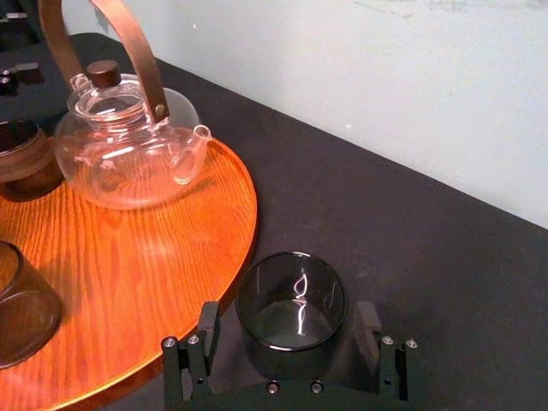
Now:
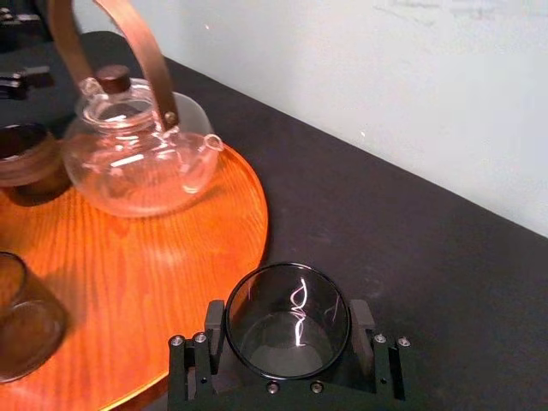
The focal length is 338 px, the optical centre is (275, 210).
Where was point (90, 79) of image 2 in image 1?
[79, 75]
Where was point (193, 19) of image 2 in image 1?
[181, 17]
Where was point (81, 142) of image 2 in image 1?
[72, 136]
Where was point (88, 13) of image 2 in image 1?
[75, 15]
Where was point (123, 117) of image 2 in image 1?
[114, 110]
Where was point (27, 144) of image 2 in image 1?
[18, 140]
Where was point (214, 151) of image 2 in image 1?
[203, 142]
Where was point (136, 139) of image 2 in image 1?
[127, 131]
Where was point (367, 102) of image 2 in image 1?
[351, 95]
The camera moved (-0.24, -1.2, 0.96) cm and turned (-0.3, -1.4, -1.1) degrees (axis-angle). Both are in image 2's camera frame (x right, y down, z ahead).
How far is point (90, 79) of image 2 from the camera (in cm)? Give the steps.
Match in image 1: (79, 75)
Lens distortion: small
With the camera's turn undone = (79, 75) rotated by (0.3, 1.4, 1.1) degrees = (92, 71)
Shift in y = 71 - 79 = -8 px, too small to triangulate
Estimated depth: about 32.0 cm
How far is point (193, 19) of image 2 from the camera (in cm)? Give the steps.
Match in image 1: (181, 17)
Lens distortion: small
With the camera's turn undone = (181, 17) rotated by (0.3, 1.4, 1.1) degrees = (193, 14)
Shift in y = 14 - 19 = -5 px, too small to triangulate
Estimated depth: about 50.2 cm
